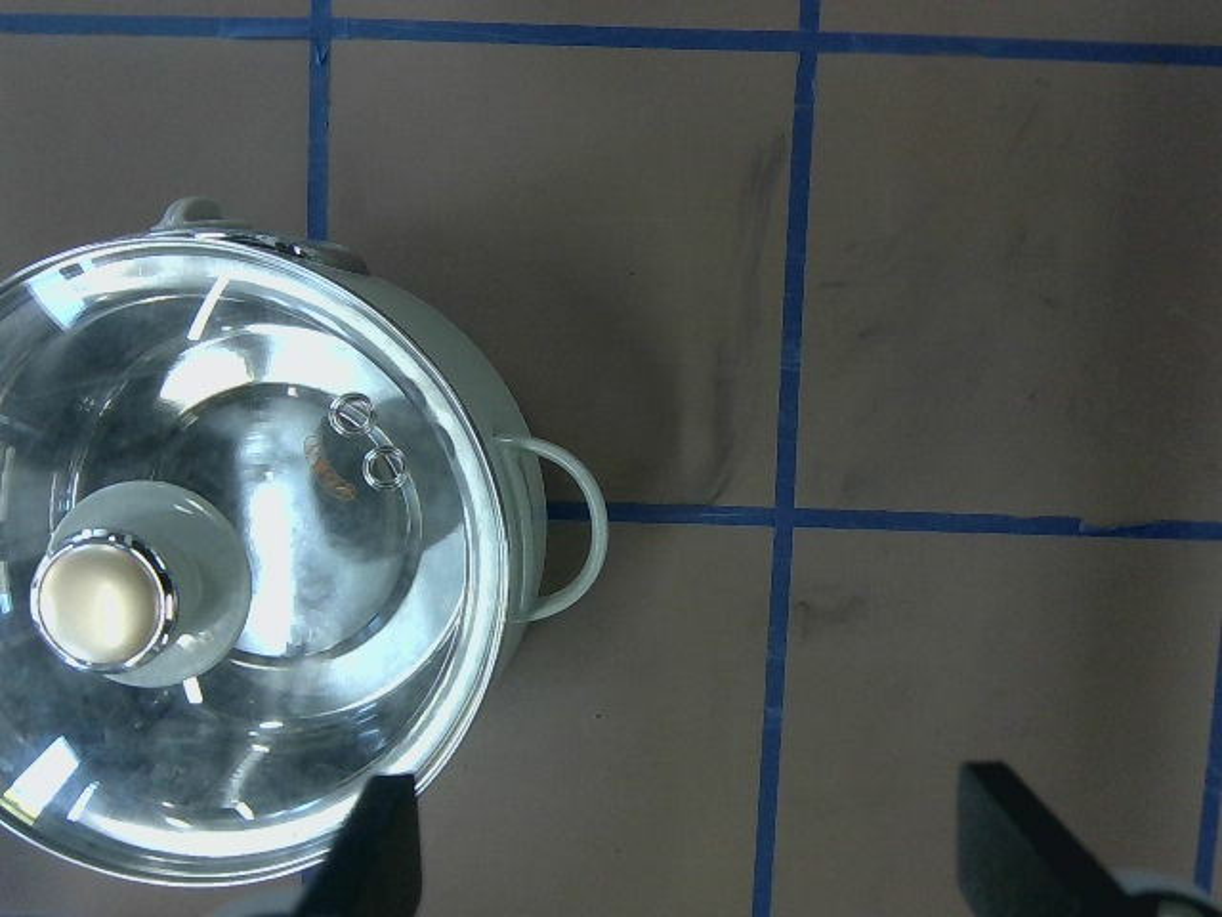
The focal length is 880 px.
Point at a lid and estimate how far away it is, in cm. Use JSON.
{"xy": [365, 650], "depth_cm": 37.8}
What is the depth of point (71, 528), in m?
0.28
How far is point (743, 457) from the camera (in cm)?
45.3
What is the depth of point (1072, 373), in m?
0.45
